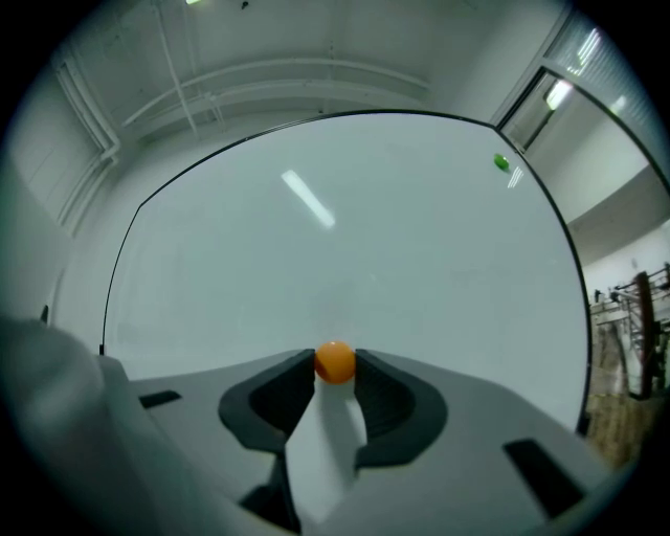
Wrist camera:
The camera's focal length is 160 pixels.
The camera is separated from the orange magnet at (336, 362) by 10.2 cm.
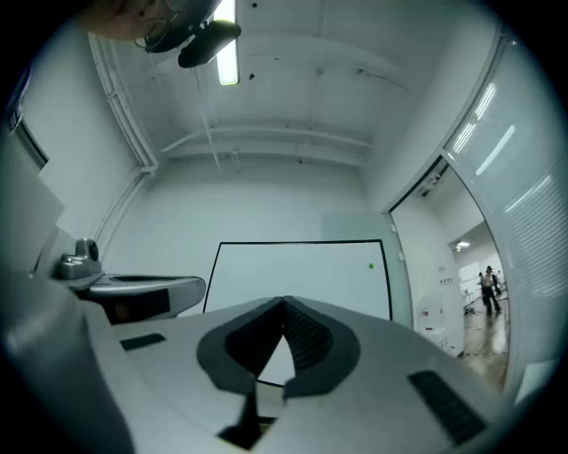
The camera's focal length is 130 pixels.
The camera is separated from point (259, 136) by 189.7 cm.
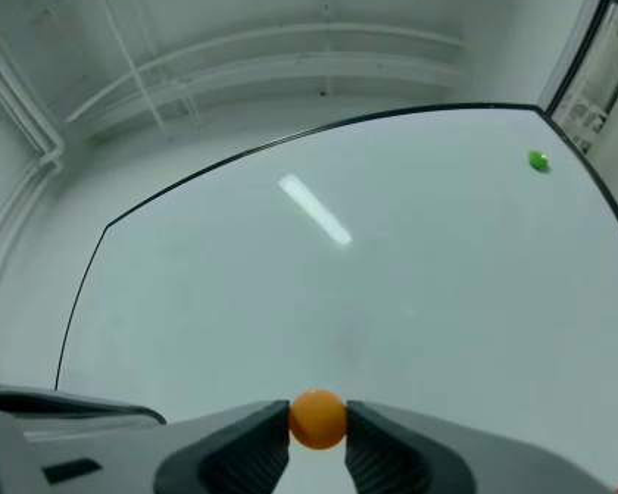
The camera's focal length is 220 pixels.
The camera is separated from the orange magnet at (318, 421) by 9.0 cm.
